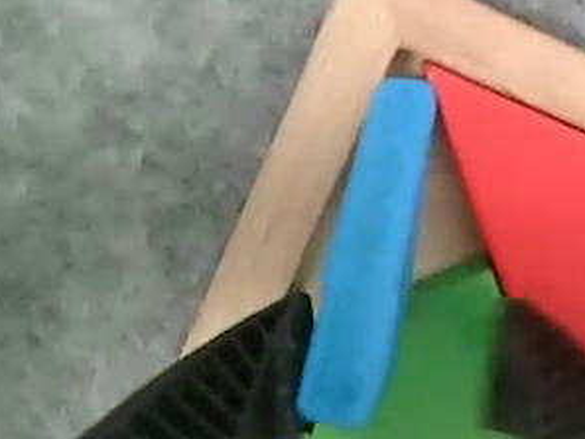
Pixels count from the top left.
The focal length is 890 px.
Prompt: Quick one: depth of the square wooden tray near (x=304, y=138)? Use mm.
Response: 128 mm

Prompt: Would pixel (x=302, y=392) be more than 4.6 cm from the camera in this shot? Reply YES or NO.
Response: YES

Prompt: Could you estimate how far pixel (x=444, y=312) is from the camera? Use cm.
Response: 13.1 cm

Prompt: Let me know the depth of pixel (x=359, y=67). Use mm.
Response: 124 mm

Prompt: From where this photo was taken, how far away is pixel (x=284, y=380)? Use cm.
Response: 11.5 cm

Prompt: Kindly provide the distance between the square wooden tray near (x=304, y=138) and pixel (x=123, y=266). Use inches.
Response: 1.3 in

